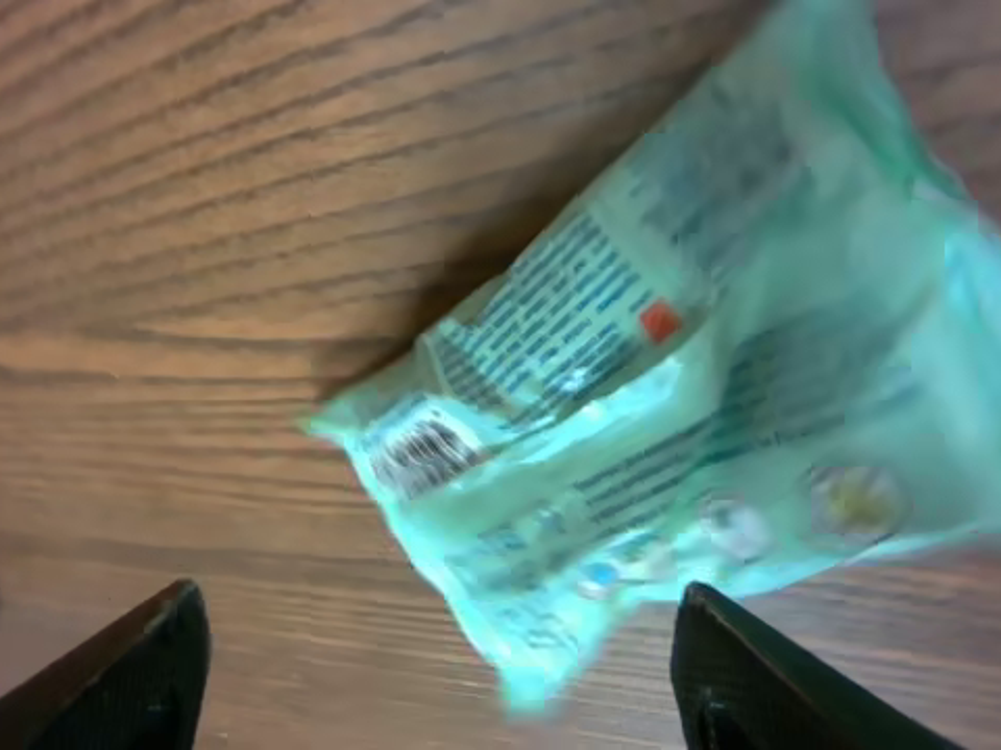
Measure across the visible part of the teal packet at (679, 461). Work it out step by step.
Real size ≈ 12.4 cm
Opposite edges: (460, 619), (998, 232)
Size in the image = √((998 − 460)² + (619 − 232)²) = 663 px
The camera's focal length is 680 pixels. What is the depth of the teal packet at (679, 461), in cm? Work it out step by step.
Distance = focal length × real size ÷ size in the image = 680 × 12.4 ÷ 663 = 12.7 cm
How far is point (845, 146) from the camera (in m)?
0.10
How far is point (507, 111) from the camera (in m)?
0.12
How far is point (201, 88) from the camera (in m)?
0.14
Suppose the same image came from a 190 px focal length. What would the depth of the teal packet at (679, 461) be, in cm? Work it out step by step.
Distance = focal length × real size ÷ size in the image = 190 × 12.4 ÷ 663 = 3.6 cm
